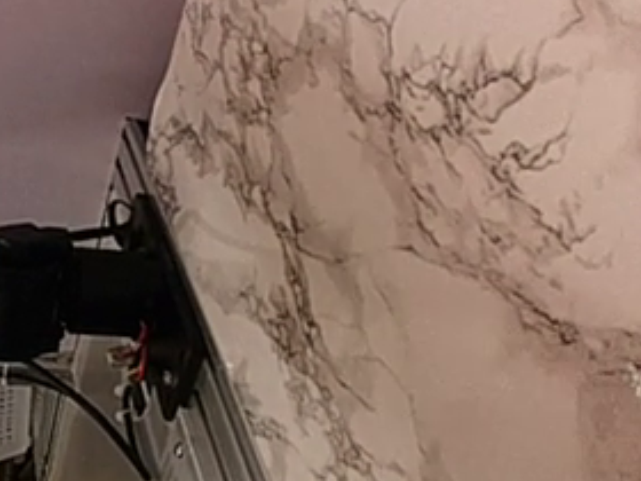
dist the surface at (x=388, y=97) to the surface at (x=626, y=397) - 167mm
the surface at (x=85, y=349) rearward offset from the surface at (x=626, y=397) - 542mm
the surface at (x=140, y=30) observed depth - 660mm
